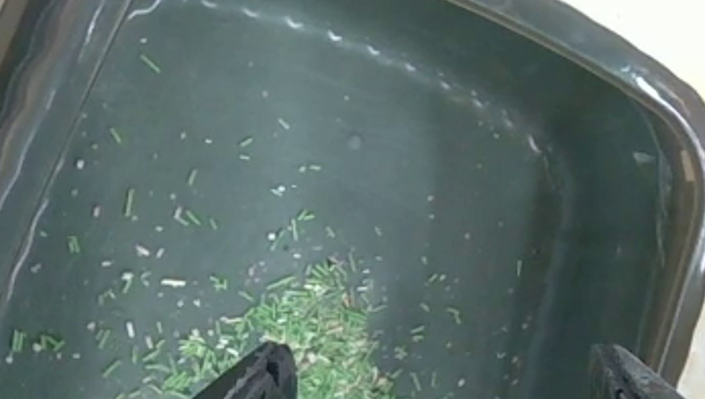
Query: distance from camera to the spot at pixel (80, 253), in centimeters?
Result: 33.7 cm.
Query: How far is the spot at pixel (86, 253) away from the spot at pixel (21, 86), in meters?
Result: 0.101 m.
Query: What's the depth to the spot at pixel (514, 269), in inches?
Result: 15.6 in.
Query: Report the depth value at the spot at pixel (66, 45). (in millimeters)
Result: 247 mm.
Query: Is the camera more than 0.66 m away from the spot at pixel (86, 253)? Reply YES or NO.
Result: NO.
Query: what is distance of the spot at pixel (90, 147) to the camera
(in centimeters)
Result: 34.2 cm.
